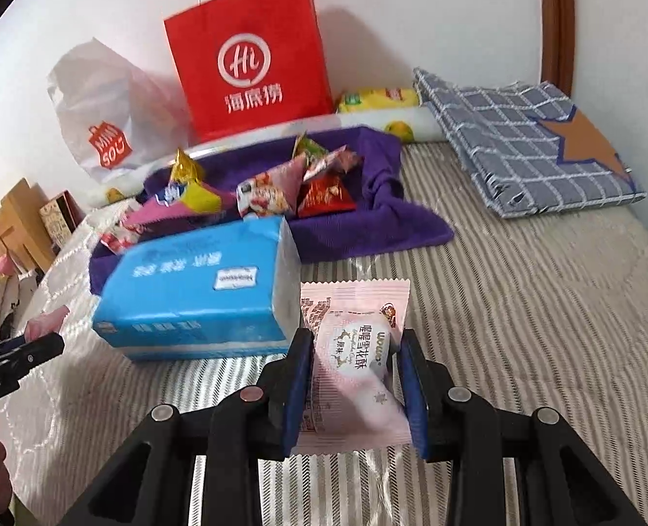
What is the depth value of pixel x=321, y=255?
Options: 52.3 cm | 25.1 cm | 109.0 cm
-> 25.1 cm
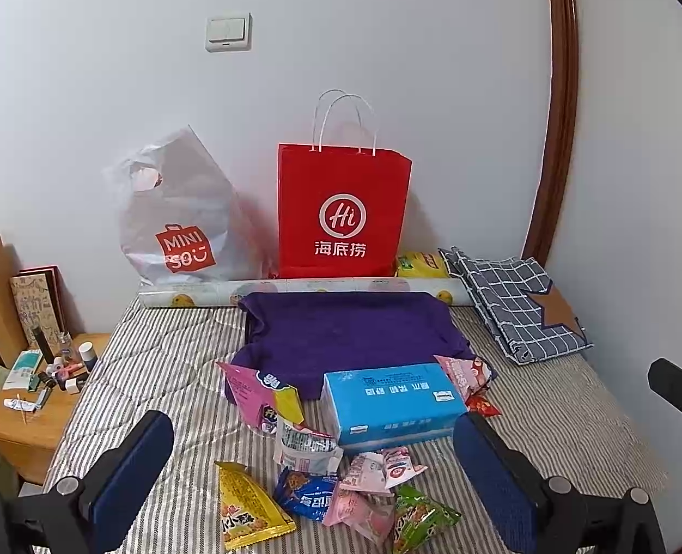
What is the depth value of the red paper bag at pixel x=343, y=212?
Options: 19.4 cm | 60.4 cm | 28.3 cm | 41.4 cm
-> 60.4 cm
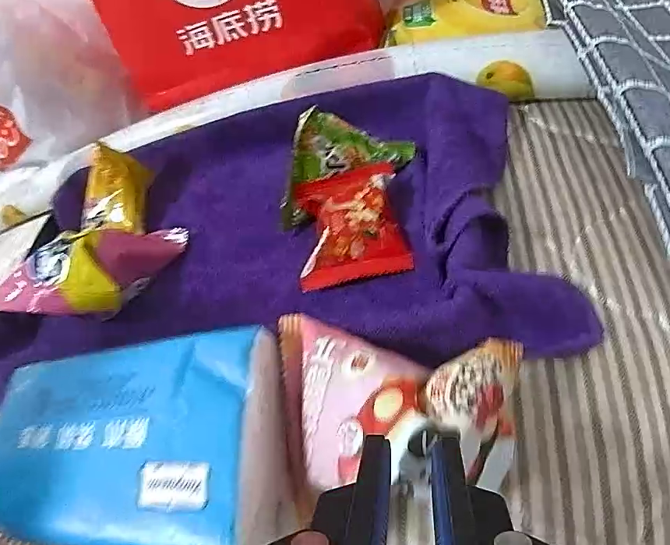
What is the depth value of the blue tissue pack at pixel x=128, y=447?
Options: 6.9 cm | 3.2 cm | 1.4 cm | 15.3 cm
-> 15.3 cm
